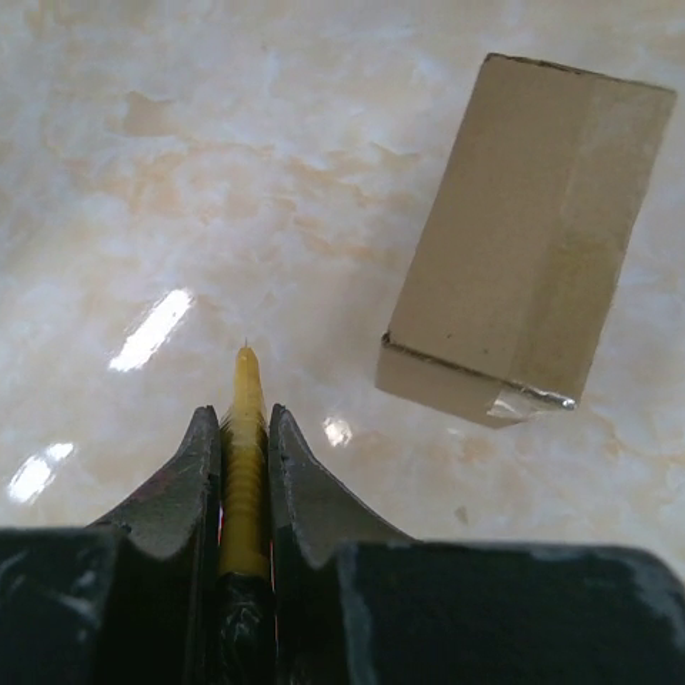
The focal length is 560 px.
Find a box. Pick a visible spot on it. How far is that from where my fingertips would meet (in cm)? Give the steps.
Where the fingertips would meet: at (252, 423), depth: about 14.9 cm
Box: at (490, 338), depth: about 17.2 cm
Forward = object depth - fingertip depth = 17.2 - 14.9 = 2.3 cm
Right of the fingertips: about 7.2 cm
Down from the fingertips: about -2.3 cm
Total distance = sqrt(forward^2 + right^2 + down^2) = sqrt(2.3^2 + 7.2^2 + (-2.3)^2) = 7.9 cm
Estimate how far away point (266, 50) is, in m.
0.326
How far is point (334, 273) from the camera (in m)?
0.291
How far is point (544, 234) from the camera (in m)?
0.175
